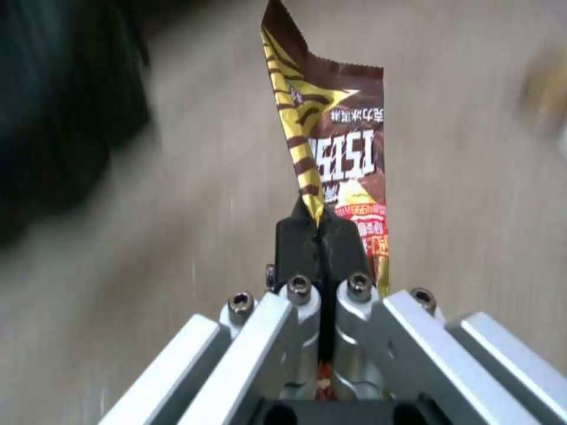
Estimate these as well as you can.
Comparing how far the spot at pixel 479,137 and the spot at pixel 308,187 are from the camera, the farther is the spot at pixel 479,137.
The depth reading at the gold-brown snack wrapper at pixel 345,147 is 165 millimeters.
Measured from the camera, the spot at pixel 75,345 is 421 millimeters away.
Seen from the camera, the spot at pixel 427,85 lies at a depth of 684 millimeters.
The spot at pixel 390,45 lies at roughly 833 millimeters from the camera.
